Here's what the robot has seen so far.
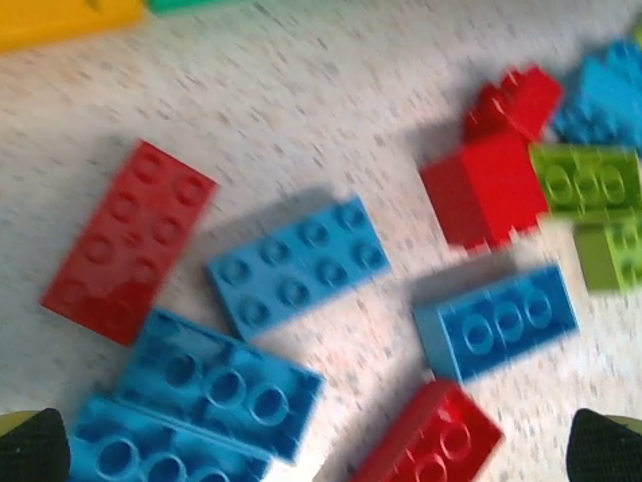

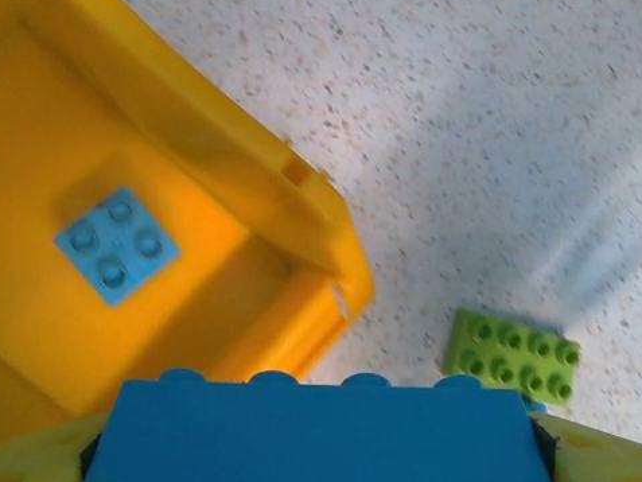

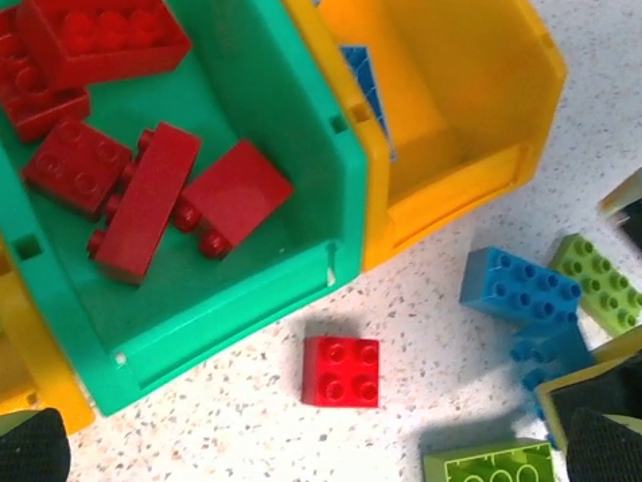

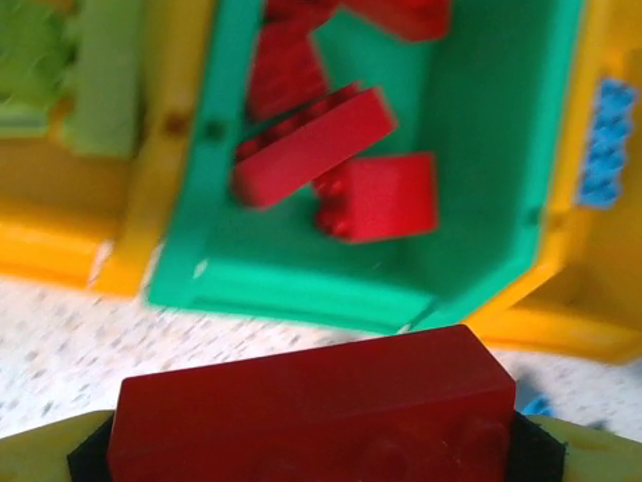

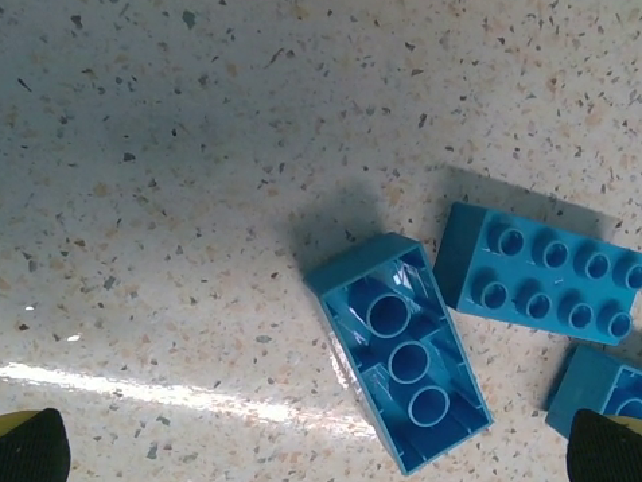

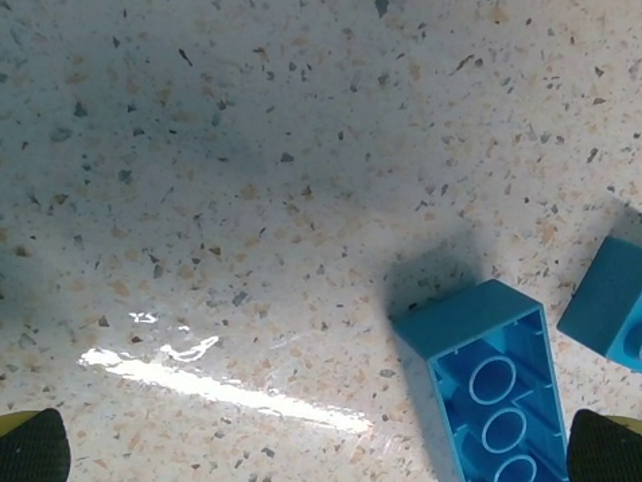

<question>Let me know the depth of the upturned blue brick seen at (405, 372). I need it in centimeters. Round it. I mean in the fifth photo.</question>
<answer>It's about 15 centimetres away.</answer>
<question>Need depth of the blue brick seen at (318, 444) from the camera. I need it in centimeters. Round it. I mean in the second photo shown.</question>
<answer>Around 7 centimetres.</answer>
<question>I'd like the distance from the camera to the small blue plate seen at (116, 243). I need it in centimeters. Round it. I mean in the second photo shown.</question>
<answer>Depth: 18 centimetres.</answer>
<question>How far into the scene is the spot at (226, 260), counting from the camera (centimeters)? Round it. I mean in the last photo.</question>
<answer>12 centimetres, roughly.</answer>
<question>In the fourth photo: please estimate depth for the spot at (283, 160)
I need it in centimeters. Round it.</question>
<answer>Roughly 19 centimetres.</answer>
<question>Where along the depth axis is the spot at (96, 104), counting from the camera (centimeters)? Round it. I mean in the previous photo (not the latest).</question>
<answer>14 centimetres or so.</answer>
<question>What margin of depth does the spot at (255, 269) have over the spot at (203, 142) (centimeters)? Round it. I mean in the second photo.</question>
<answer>6 centimetres, approximately.</answer>
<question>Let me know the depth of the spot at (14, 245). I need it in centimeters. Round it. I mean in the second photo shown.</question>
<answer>Around 19 centimetres.</answer>
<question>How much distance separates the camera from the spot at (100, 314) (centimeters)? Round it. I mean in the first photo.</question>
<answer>It's roughly 17 centimetres from the lens.</answer>
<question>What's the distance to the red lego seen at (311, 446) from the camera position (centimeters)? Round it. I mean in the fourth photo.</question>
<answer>8 centimetres from the camera.</answer>
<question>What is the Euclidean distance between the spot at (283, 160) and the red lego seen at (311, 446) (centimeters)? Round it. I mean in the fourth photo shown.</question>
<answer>Looks like 13 centimetres.</answer>
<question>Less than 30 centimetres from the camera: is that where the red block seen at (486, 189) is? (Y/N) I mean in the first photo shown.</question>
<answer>Y</answer>
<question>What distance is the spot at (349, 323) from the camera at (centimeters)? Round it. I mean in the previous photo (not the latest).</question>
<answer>Somewhere near 15 centimetres.</answer>
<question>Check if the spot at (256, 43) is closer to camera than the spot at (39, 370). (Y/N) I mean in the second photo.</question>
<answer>N</answer>
